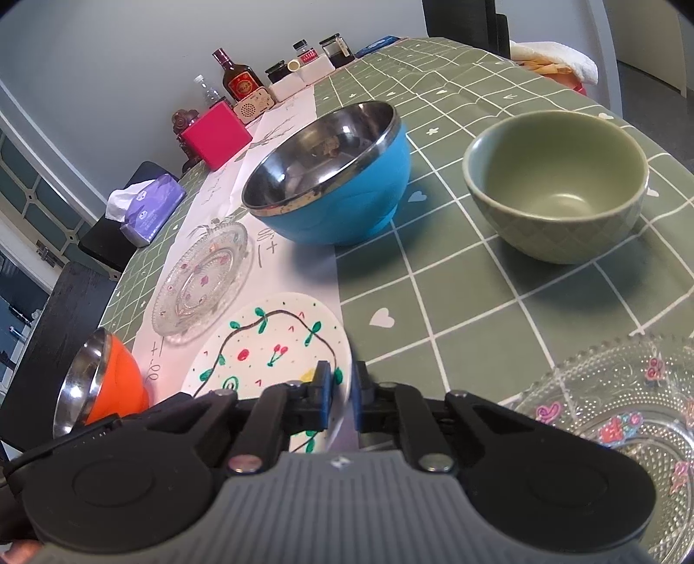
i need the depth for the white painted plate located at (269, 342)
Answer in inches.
7.8 in
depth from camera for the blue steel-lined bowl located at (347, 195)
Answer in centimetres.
17.9 cm
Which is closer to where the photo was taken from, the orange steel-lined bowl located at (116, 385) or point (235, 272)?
The orange steel-lined bowl located at (116, 385)
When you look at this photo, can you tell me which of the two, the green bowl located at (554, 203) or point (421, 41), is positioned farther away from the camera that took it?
Point (421, 41)
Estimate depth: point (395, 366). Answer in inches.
6.4 in
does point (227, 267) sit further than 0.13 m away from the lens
Yes
